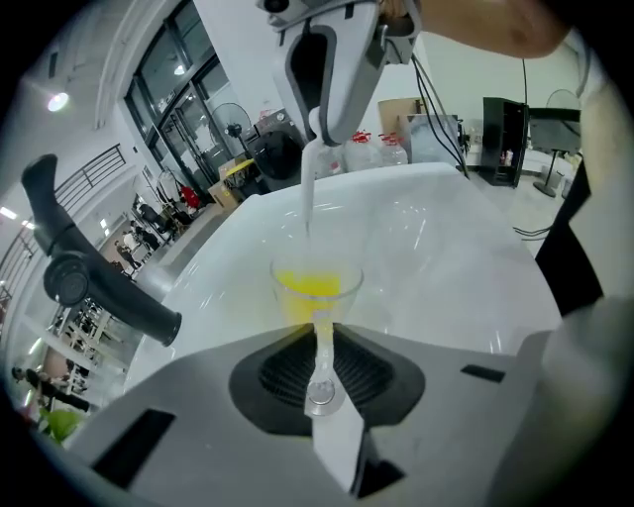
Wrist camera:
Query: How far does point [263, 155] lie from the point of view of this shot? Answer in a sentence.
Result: The estimated depth of point [263, 155] from the camera is 1408 mm.
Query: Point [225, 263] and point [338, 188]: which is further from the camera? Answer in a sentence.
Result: Of the two, point [225, 263] and point [338, 188], the farther is point [338, 188].
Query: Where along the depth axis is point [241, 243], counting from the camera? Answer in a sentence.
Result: In camera coordinates, point [241, 243] has a depth of 207 mm.
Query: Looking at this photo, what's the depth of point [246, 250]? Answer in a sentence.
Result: Point [246, 250] lies at roughly 193 mm from the camera.
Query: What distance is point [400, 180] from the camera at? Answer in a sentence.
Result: By my estimate, point [400, 180] is 187 mm from the camera.
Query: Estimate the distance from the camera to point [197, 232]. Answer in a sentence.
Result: Along the camera's viewing axis, point [197, 232] is 2299 mm out.
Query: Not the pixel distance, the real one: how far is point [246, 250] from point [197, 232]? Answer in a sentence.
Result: Measured point to point, point [246, 250] and point [197, 232] are 3030 mm apart.
